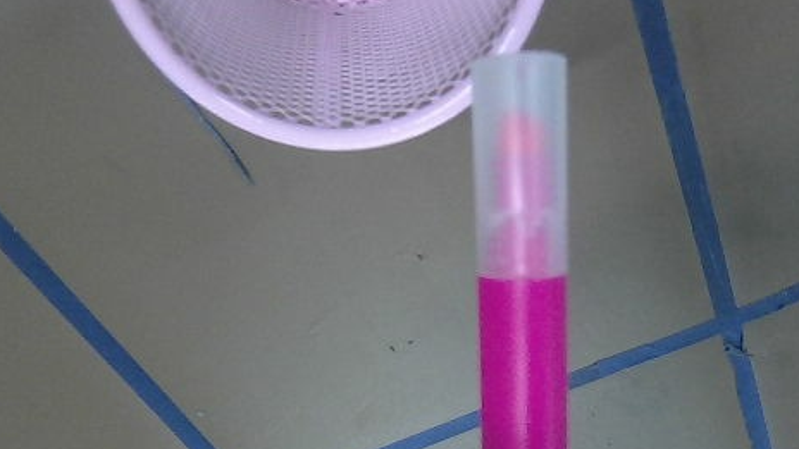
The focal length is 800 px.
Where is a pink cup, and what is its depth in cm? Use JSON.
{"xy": [326, 14], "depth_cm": 23.6}
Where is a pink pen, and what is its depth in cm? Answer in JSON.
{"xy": [526, 377], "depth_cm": 13.7}
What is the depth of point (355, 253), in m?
0.313
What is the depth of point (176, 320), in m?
0.320
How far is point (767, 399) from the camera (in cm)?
39.5
